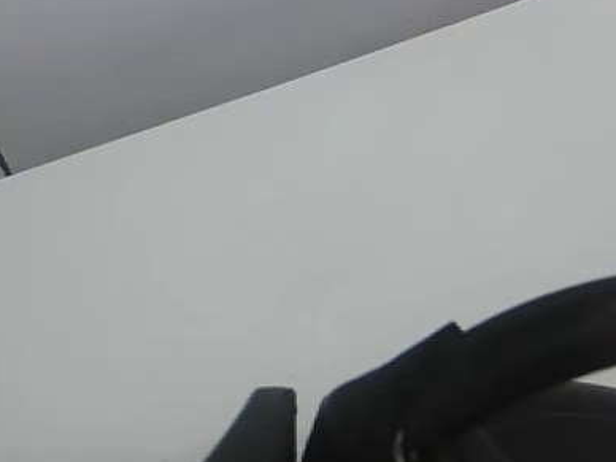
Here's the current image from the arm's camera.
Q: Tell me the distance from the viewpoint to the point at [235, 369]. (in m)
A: 0.318 m.
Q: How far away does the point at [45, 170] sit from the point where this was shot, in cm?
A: 43.3 cm.
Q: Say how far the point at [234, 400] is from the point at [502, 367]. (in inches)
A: 8.9 in.
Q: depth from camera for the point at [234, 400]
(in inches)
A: 12.1 in.
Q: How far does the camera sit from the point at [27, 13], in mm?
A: 425 mm.
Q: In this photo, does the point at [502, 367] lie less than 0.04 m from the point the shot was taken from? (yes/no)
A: No.
